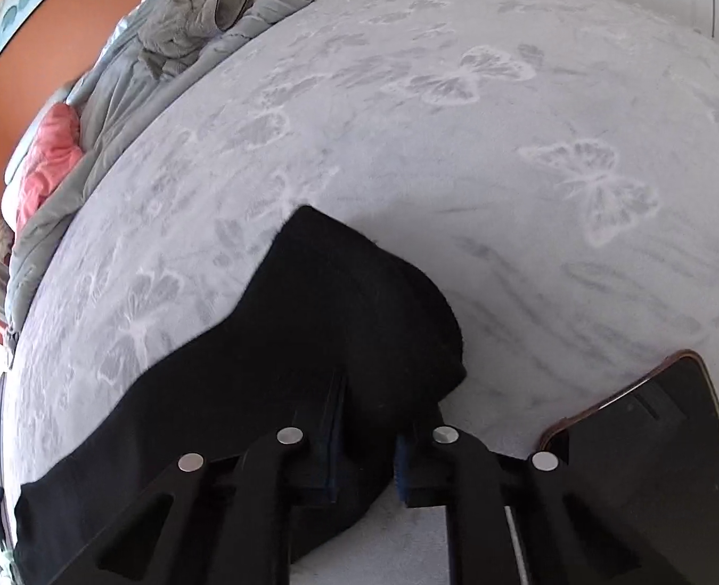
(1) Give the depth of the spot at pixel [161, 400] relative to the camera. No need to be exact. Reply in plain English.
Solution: The camera is 16 cm from the spot at pixel [161, 400].
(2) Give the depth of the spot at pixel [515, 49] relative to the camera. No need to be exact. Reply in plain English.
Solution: The camera is 21 cm from the spot at pixel [515, 49].
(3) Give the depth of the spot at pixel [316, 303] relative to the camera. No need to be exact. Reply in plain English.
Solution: The camera is 15 cm from the spot at pixel [316, 303].
